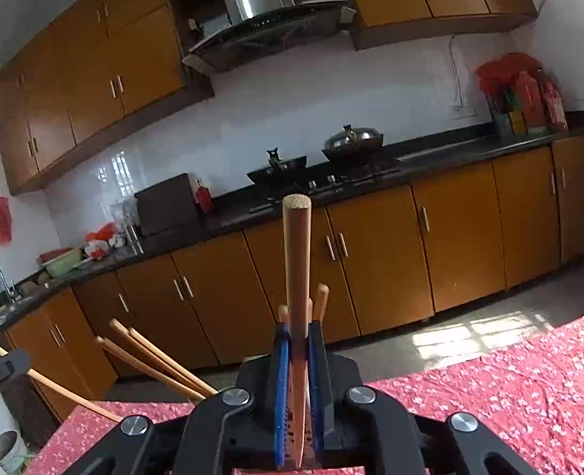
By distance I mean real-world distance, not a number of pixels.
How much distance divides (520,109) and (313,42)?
1264 millimetres

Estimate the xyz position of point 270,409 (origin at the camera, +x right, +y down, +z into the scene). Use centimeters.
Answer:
(-0.5, 4.0, 6.9)

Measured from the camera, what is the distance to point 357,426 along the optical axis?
0.212 ft

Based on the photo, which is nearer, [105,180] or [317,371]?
[317,371]

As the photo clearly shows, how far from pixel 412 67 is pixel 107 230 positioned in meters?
2.241

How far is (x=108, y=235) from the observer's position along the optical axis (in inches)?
79.85

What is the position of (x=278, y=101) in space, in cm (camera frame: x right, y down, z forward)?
(-8.2, -79.3, 181.6)

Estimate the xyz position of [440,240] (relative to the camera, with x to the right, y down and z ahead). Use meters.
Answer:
(0.666, 0.011, 1.375)

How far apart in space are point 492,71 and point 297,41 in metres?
1.170

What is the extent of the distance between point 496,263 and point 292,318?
1.620 m

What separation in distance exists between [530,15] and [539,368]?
78.72 inches

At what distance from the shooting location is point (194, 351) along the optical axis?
164.1 centimetres

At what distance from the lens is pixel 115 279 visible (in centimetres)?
156.3

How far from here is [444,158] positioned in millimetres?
1397

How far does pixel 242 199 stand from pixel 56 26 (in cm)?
178.3

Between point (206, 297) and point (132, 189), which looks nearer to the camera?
point (206, 297)

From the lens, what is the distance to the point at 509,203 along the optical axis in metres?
1.292

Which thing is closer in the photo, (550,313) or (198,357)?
(550,313)

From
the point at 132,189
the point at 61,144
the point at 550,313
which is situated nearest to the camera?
the point at 550,313

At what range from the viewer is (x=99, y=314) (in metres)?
1.647

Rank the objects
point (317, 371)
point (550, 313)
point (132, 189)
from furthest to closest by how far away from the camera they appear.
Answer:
1. point (132, 189)
2. point (550, 313)
3. point (317, 371)

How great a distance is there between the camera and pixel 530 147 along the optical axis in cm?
120.8

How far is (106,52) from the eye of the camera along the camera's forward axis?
4.721ft
